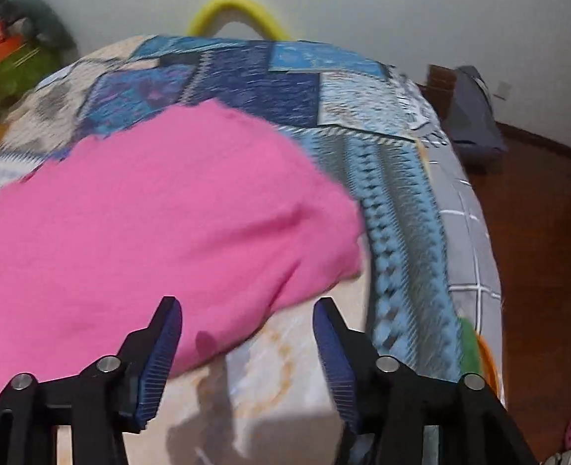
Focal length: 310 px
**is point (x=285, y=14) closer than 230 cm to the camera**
yes

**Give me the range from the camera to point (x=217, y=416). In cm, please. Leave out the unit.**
13.9

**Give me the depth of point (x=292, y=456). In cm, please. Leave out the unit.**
12.5

